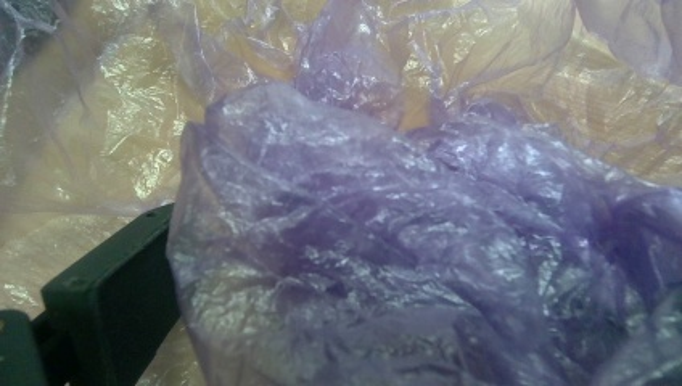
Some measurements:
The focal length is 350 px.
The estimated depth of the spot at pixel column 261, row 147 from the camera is eight centimetres.
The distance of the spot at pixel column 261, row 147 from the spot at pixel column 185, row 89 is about seven centimetres.
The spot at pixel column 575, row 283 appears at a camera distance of seven centimetres.
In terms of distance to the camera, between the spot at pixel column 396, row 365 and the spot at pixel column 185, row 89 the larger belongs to the spot at pixel column 185, row 89.
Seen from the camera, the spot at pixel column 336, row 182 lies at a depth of eight centimetres.
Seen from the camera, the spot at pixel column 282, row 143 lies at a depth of eight centimetres.
